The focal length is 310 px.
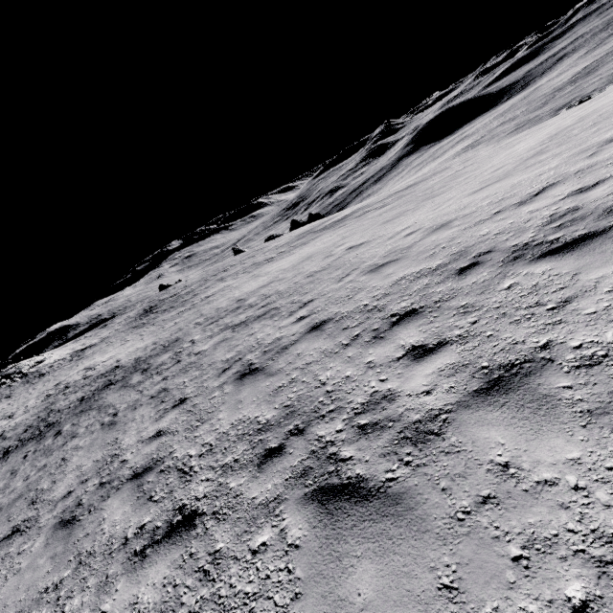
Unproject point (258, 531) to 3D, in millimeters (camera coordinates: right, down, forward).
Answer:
(-481, 2234, 3049)

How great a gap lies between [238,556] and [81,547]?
3.39 meters

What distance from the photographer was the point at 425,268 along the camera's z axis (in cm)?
593

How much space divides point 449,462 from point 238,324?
9464 mm

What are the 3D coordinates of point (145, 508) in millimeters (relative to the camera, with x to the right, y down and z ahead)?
(-2374, 2965, 4508)

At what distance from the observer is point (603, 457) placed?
189 centimetres

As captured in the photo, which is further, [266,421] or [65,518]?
[65,518]

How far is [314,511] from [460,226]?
6462 mm

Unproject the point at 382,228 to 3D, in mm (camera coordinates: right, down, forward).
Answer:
(2997, -3072, 12062)

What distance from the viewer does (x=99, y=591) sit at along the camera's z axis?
359cm

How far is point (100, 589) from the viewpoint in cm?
361

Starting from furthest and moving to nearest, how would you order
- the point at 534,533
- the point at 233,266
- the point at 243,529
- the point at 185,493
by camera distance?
the point at 233,266 → the point at 185,493 → the point at 243,529 → the point at 534,533

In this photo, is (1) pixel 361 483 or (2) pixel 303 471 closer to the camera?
(1) pixel 361 483

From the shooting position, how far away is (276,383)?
5500 mm

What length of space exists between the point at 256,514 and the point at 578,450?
2906 mm

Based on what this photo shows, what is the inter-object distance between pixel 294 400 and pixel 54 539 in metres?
4.91

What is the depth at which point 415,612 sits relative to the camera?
71.9 inches

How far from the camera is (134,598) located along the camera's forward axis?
3.21m

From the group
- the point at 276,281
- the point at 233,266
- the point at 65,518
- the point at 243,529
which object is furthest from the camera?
the point at 233,266

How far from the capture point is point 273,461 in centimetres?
379

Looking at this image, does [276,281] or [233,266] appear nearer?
[276,281]

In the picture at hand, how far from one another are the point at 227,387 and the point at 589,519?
6005mm

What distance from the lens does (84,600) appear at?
3.61m
